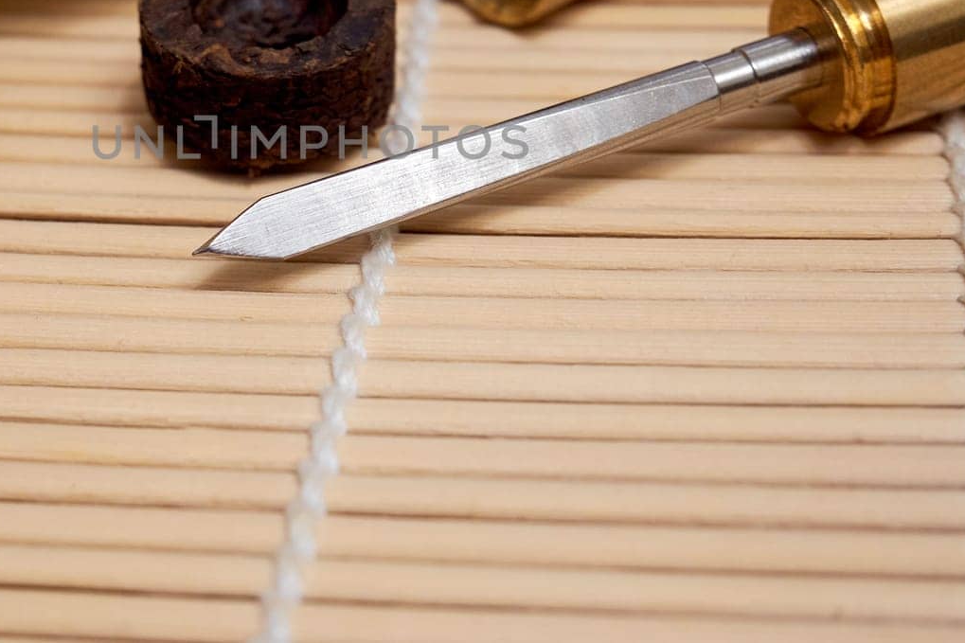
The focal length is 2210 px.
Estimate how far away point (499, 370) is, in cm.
21.7
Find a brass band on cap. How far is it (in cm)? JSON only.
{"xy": [898, 28], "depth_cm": 22.9}
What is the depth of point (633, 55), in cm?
25.8
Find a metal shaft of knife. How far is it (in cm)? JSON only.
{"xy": [519, 148], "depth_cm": 22.5}
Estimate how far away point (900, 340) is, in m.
0.217
